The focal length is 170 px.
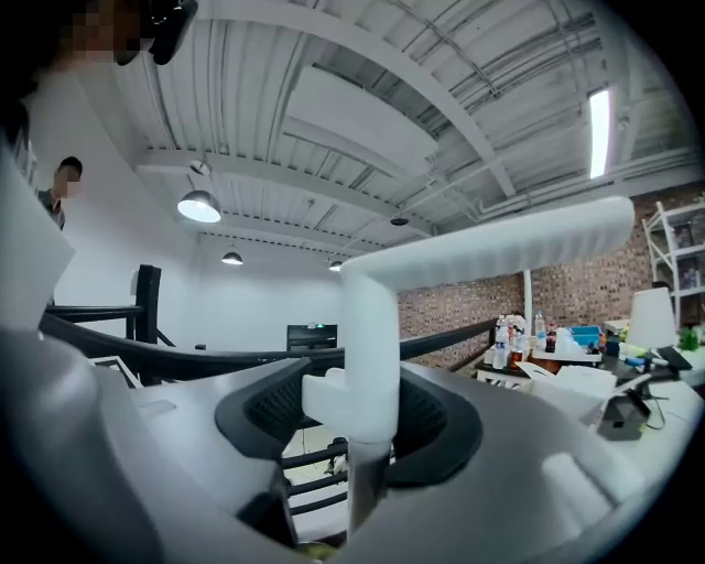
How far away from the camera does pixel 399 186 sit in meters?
2.493

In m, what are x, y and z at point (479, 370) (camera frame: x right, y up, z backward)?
(0.804, -0.574, -0.785)

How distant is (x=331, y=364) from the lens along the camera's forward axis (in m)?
0.458

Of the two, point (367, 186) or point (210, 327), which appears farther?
point (210, 327)

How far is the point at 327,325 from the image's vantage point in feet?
20.358

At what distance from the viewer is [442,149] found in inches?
63.85

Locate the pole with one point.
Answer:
(370, 331)

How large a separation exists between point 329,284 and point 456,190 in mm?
5020

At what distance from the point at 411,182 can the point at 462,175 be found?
2.563 feet

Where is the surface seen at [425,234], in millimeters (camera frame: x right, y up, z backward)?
(1741, 978, -3495)

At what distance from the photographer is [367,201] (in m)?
2.722

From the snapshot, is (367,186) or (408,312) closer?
(367,186)

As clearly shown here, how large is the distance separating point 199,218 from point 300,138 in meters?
1.522

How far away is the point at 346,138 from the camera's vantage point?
1339 mm

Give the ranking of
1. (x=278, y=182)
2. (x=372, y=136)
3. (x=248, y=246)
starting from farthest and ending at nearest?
(x=248, y=246), (x=278, y=182), (x=372, y=136)

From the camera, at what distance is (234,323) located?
4537 millimetres

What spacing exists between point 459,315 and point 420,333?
1.099 m

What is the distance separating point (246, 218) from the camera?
11.504 ft
